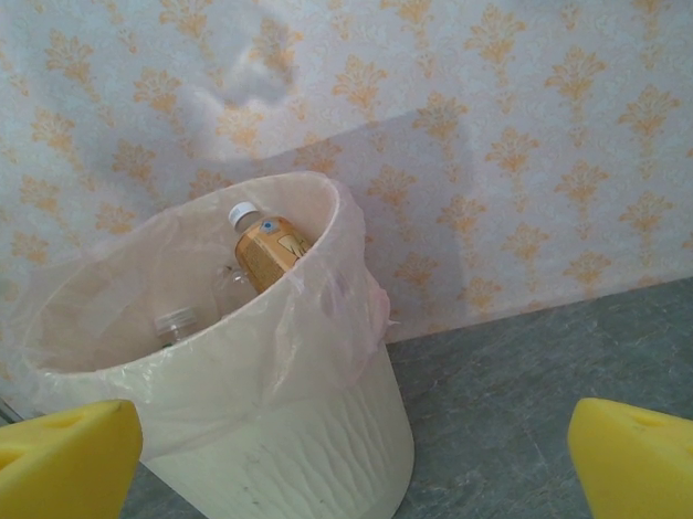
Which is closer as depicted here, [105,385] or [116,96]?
[105,385]

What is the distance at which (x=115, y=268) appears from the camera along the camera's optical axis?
0.419 m

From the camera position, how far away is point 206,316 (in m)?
0.475

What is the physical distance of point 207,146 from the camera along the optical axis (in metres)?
0.504

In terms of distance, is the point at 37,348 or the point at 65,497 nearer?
the point at 65,497

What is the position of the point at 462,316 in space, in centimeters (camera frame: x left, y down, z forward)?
(-16.3, 8.0, 60.4)

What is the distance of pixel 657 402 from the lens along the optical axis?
0.420 meters

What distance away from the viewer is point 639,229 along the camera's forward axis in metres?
0.525

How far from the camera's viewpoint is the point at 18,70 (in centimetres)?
47.0

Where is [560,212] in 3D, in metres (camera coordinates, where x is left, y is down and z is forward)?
(-0.262, -0.057, 0.520)

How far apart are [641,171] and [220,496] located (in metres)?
0.541

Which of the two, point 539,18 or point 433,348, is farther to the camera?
point 433,348

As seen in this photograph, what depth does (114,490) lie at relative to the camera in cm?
8.6

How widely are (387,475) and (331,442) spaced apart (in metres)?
0.104

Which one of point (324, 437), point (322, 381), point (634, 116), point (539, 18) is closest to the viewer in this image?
point (322, 381)

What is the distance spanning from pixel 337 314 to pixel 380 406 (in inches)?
5.46

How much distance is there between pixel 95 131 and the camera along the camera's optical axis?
1.649 ft

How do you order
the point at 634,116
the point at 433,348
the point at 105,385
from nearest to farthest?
the point at 105,385
the point at 634,116
the point at 433,348

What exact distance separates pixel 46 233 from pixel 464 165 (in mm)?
552

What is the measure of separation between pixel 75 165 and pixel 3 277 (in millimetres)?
242

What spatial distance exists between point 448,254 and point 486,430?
0.708 ft

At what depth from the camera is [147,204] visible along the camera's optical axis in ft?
1.805

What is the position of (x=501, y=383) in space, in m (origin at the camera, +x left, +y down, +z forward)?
(-0.181, 0.145, 0.500)
